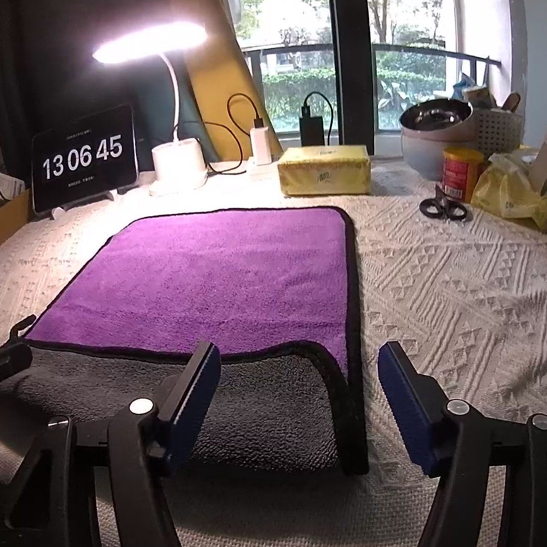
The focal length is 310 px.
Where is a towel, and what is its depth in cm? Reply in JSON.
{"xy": [223, 283], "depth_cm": 25.0}
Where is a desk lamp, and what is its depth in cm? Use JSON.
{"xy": [176, 159], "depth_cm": 48.6}
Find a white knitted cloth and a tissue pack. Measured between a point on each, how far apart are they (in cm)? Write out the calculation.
White knitted cloth: pixel (477, 297), depth: about 20.8 cm
Tissue pack: pixel (326, 170), depth: about 38.1 cm
Gap across the image: about 17.9 cm
Depth gap = 38.1 - 20.8 = 17.3 cm
Straight-line distance = sqrt(gap across the image^2 + depth gap^2) = sqrt(17.9^2 + 17.3^2) = 24.9 cm
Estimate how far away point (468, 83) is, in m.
0.408
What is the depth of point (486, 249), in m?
0.259
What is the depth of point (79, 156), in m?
0.469
